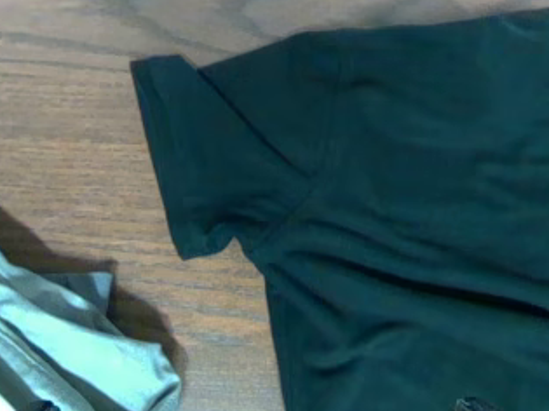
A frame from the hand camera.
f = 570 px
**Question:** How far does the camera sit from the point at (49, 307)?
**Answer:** around 32.3 cm

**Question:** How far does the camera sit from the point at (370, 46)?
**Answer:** around 44.1 cm

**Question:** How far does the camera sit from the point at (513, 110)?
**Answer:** around 43.9 cm

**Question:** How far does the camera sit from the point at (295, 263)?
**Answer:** around 39.3 cm

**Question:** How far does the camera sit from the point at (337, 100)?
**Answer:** around 42.7 cm

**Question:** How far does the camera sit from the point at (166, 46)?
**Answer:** around 42.5 cm

